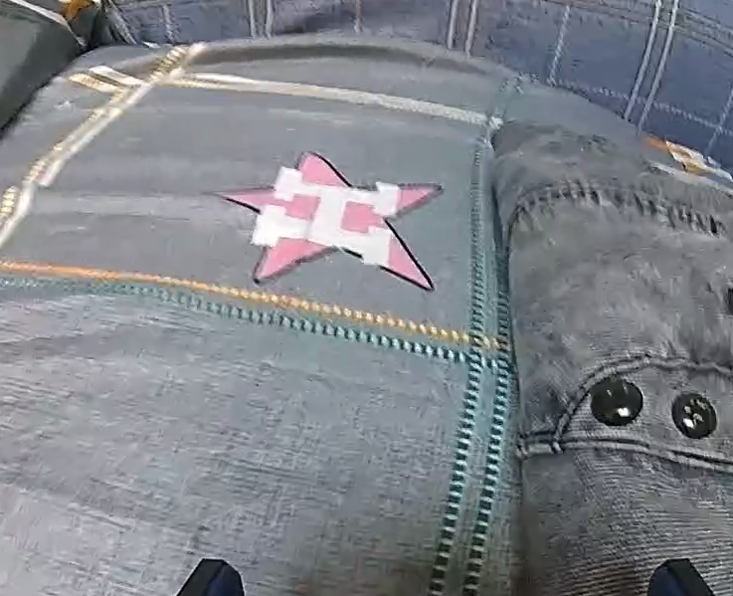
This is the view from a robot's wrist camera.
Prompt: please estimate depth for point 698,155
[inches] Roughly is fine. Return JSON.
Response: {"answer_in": 17}

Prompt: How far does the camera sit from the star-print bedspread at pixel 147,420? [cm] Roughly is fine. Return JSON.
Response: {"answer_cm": 18}

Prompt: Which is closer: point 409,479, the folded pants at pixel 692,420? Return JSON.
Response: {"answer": "folded pants at pixel 692,420"}

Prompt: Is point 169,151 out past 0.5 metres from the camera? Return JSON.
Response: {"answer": false}

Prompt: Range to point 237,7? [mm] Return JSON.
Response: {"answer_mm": 419}

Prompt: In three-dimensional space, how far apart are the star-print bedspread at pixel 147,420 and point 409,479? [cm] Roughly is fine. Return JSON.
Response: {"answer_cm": 8}

